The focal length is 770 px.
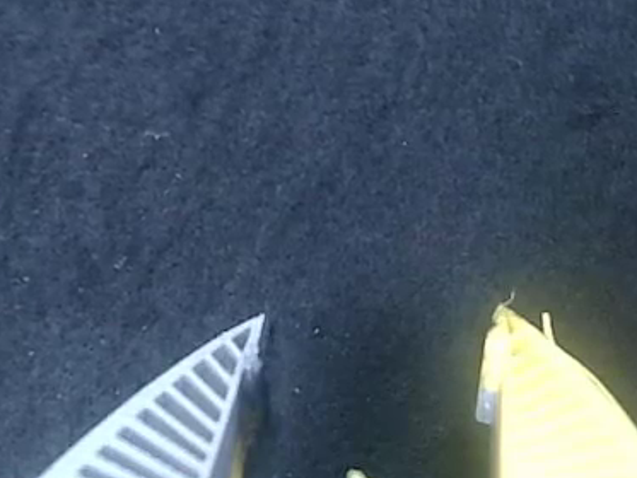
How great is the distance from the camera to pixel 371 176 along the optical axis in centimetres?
17.3

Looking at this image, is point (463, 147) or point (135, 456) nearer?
point (135, 456)

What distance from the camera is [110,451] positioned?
100mm

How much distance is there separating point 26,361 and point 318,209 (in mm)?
67

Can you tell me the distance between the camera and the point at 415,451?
164mm

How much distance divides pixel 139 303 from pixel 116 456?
69 millimetres

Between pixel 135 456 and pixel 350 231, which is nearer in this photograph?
pixel 135 456

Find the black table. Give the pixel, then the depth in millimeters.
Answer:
(176, 40), 175 millimeters

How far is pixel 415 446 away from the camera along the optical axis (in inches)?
6.48

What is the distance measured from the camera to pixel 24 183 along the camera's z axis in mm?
167

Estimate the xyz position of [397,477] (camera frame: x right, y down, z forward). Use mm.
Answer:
(17, 50, 163)

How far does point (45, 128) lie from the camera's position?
0.169m

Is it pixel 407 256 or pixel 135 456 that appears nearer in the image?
pixel 135 456

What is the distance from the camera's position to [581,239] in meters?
0.174

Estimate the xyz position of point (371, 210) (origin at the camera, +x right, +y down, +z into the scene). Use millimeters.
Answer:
(12, -6, 172)

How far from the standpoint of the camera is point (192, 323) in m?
0.165

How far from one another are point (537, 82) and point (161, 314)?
0.100 m

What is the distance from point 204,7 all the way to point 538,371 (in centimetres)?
11.0
